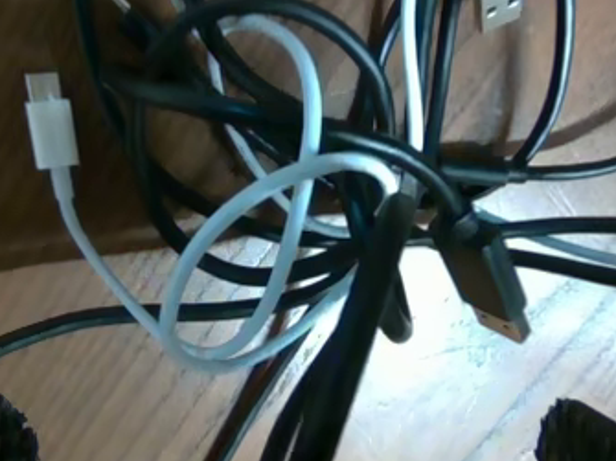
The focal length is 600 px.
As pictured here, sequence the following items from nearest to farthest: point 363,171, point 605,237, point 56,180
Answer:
point 363,171
point 56,180
point 605,237

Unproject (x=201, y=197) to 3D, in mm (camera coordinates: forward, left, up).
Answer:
(160, 29, 9)

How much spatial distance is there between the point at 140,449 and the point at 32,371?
0.039 m

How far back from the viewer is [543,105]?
0.182m

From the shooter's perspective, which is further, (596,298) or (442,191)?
(596,298)

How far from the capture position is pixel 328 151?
3.86 inches

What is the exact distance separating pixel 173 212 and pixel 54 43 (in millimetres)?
52

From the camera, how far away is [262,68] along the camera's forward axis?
158mm

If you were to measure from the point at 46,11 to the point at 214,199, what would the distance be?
63mm

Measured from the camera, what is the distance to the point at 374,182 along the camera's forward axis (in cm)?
10.5

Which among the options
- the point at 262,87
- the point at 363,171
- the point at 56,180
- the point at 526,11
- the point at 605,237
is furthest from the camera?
the point at 605,237

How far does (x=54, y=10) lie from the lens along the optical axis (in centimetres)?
14.3

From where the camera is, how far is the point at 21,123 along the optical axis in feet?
0.482

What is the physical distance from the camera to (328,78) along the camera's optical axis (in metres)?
0.163

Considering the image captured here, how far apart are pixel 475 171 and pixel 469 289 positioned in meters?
0.052

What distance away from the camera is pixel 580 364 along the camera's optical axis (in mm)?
210

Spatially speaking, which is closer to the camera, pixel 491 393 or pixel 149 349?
pixel 149 349

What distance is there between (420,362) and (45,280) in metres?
0.116

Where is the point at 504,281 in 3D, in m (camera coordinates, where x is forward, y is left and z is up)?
(0.127, -0.041, -0.011)

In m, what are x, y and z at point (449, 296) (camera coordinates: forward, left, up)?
(0.191, -0.044, -0.021)

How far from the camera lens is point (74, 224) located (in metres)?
0.150

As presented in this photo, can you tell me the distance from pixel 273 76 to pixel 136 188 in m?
0.047

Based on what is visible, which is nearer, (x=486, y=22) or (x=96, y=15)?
(x=96, y=15)
